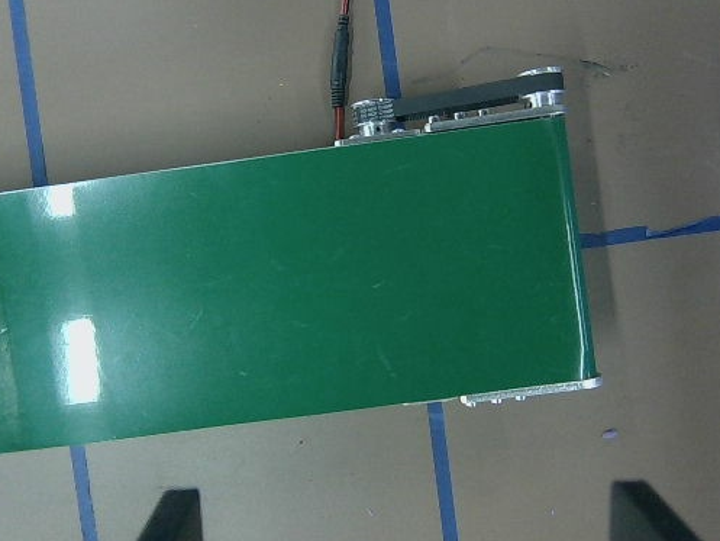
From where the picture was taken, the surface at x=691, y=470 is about 45.0 centimeters away.
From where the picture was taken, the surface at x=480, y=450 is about 44.9 centimeters away.
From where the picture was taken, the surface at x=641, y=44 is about 42.9 centimeters away.
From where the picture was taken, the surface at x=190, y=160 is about 43.7 centimeters away.
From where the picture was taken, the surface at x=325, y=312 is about 37.8 centimeters away.
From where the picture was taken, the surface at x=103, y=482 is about 45.4 centimeters away.
